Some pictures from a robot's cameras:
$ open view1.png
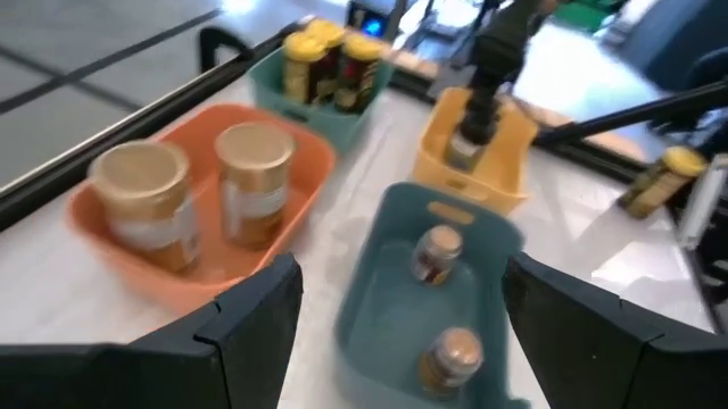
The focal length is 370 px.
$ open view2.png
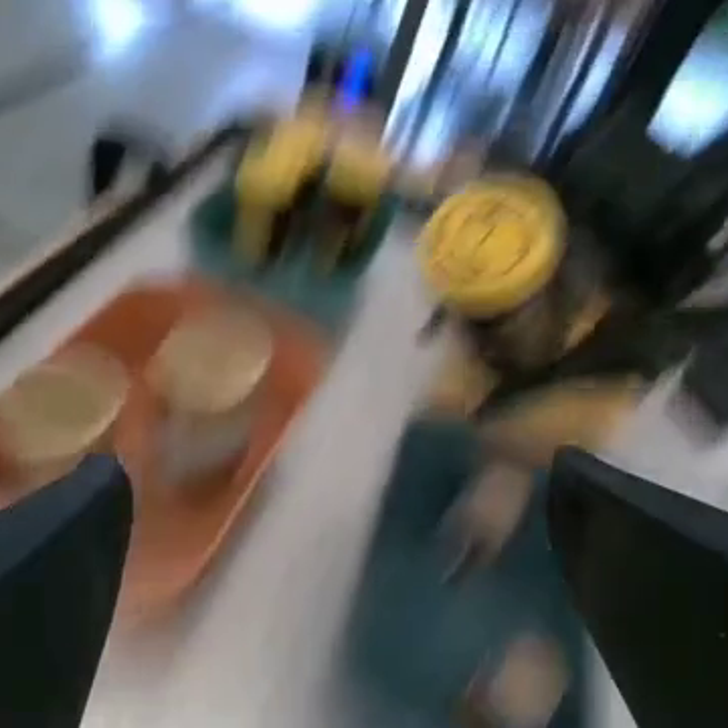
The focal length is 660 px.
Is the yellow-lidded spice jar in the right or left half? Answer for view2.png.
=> left
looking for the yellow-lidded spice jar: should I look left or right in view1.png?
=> left
